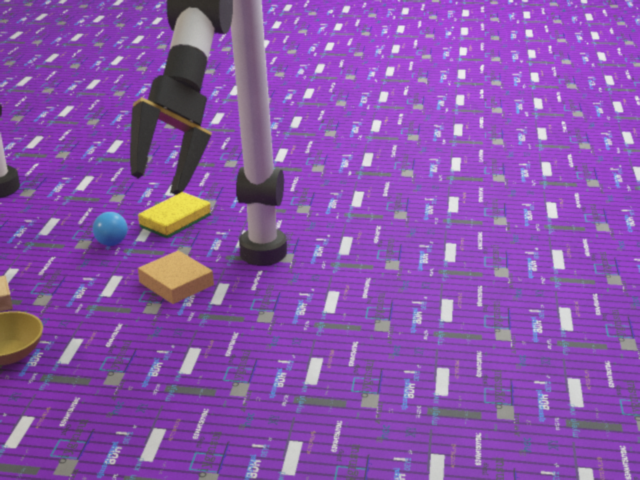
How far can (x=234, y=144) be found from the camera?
1.98 metres

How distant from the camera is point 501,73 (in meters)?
2.33

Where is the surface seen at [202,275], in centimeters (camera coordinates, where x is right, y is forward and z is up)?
(-18.0, 148.1, -5.4)

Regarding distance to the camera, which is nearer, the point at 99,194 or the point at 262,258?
the point at 262,258

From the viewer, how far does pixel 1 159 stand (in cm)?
176.7

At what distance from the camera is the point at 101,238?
1.59 m

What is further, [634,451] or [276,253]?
[276,253]

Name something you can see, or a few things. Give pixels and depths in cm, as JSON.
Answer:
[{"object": "sponge", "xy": [174, 215], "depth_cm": 165.5}]

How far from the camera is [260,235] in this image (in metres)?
1.54

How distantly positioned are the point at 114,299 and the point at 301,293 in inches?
11.24

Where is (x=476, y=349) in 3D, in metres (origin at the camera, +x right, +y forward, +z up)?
(0.219, 1.351, -0.153)

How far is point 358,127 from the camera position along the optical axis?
2.05 meters

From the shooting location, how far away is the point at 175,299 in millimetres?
1459

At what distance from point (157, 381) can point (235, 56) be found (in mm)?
470

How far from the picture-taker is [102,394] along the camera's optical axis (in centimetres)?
127.3

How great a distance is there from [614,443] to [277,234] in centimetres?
63.8

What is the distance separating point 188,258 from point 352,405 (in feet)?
1.37
